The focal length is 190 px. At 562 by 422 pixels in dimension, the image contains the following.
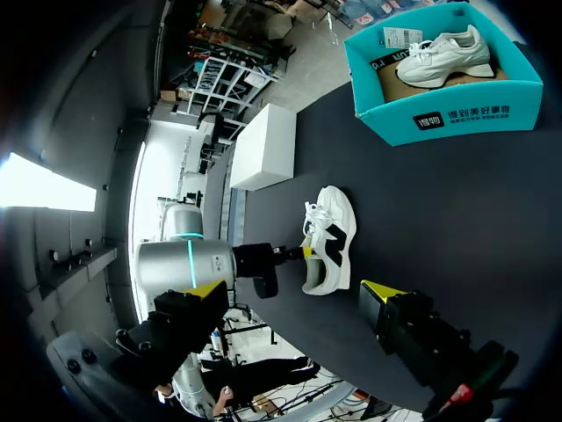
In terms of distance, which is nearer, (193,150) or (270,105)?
(270,105)

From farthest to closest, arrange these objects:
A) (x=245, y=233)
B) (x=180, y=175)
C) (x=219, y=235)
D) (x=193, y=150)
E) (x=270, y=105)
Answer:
(x=193, y=150) → (x=180, y=175) → (x=219, y=235) → (x=245, y=233) → (x=270, y=105)

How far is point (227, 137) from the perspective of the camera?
3911 millimetres

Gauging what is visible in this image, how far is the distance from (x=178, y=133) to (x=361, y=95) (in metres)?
5.184

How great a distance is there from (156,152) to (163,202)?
352.6 centimetres

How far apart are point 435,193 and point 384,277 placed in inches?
8.74

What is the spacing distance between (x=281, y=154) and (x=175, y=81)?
3.773 meters

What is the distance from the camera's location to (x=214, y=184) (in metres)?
1.982

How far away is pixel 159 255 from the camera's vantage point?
241 mm

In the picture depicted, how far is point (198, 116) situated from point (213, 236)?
408.4 centimetres

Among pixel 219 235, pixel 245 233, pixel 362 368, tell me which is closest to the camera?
pixel 362 368

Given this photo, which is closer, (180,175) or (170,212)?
(170,212)

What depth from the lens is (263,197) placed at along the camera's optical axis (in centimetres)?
89.6

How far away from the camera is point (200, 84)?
2703 millimetres

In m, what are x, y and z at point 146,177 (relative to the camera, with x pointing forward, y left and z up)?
(3.504, 3.766, 1.001)

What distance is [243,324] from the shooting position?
10.045 ft

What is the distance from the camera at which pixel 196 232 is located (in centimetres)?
38.1

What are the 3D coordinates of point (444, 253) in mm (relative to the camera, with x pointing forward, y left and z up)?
(272, -300, -74)

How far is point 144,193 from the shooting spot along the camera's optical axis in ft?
11.493

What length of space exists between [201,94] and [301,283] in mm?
5196

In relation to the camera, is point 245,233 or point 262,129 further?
point 245,233

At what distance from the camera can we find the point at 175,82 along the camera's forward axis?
7.813 feet

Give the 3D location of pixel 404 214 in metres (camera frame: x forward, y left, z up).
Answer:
(0.357, -0.244, 0.005)
